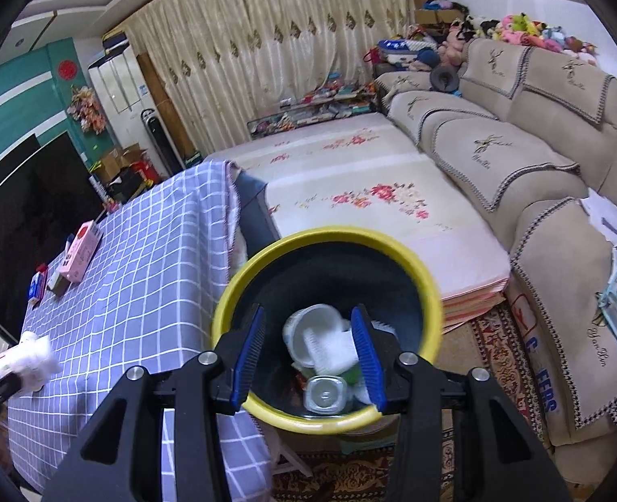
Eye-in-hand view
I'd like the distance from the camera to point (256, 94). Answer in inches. 89.4 in
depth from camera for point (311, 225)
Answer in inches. 42.4 in
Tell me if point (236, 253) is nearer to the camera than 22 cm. no
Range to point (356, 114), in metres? 2.059 m
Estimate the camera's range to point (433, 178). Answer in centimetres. 111.2 cm
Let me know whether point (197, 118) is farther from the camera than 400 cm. no
